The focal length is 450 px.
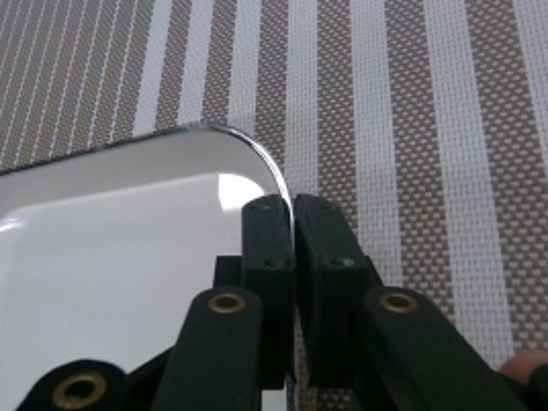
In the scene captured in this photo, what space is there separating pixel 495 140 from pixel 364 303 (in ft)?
0.22

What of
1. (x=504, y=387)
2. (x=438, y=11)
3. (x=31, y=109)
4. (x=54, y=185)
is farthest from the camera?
(x=31, y=109)

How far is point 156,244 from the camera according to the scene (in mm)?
145

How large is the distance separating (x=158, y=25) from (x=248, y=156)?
10.3cm

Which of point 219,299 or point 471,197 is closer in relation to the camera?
point 219,299

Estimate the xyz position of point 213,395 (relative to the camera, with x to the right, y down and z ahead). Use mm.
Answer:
(-7, 22, 51)

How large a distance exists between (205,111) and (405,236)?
0.09 metres

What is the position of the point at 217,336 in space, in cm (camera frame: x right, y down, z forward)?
(-0.8, 1.8, 6.2)

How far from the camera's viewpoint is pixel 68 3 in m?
0.24

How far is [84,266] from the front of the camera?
160 millimetres

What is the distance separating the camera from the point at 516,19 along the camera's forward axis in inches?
4.85

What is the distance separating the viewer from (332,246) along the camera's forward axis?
82 millimetres

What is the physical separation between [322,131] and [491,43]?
0.169ft

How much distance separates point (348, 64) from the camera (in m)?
0.14

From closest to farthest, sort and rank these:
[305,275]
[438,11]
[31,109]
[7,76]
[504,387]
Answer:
[504,387] < [305,275] < [438,11] < [31,109] < [7,76]

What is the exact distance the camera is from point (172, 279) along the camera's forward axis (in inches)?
5.29

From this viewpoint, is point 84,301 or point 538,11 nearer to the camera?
point 538,11

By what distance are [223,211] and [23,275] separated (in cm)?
9.5

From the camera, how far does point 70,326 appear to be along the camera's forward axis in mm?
152

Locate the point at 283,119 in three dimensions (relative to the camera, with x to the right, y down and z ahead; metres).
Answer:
(0.003, -0.028, 0.147)

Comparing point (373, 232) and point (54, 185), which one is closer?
point (373, 232)

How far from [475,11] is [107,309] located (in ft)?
0.48

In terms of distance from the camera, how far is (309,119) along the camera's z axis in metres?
0.14
